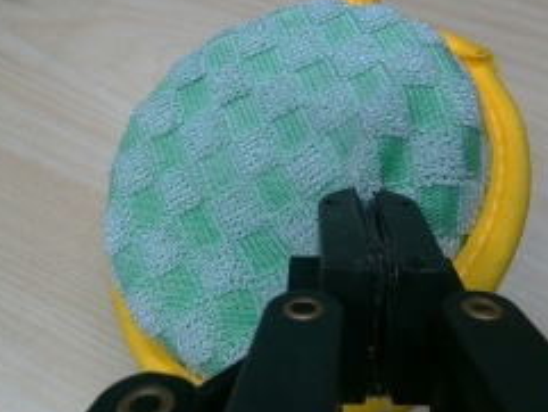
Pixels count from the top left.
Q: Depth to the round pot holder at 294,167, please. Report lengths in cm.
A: 12.1 cm
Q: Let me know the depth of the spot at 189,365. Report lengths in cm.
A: 11.6 cm
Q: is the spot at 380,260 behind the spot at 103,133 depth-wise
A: No
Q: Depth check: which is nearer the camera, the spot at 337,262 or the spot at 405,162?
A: The spot at 337,262
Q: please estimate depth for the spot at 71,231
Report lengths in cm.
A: 19.5 cm
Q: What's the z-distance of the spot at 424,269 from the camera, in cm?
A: 7.4 cm
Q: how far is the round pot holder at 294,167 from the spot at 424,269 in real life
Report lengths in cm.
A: 5.4 cm
